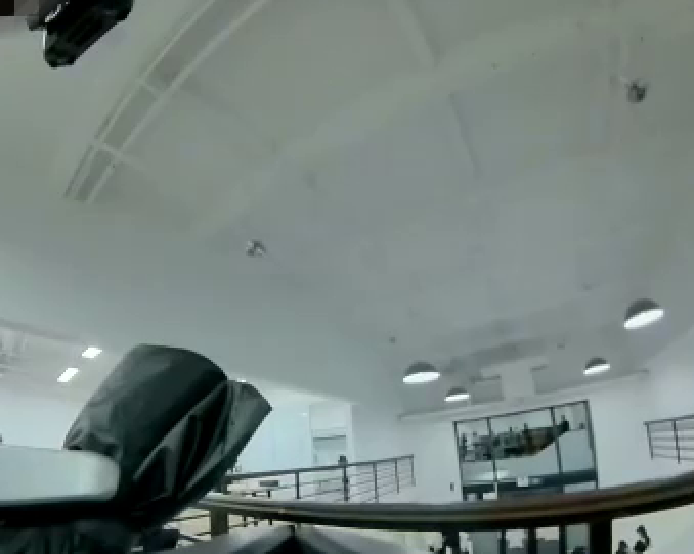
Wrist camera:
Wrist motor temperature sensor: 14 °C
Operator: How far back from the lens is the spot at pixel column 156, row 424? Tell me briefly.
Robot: About 0.14 metres.
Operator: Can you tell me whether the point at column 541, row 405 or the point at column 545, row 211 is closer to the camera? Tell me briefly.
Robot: Closer: the point at column 545, row 211
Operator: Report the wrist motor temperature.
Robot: 14 °C
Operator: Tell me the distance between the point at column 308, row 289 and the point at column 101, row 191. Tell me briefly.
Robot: Looks like 2.87 metres.
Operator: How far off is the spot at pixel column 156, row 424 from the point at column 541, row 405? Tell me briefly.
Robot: roughly 7.59 metres
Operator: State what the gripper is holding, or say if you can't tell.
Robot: Can't tell; no gripper is clearly visible.
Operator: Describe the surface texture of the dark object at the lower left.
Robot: It looks smooth and slightly shiny, with creases and folds like a draped plastic or fabric cover.
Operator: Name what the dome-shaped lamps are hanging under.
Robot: The white ceiling.
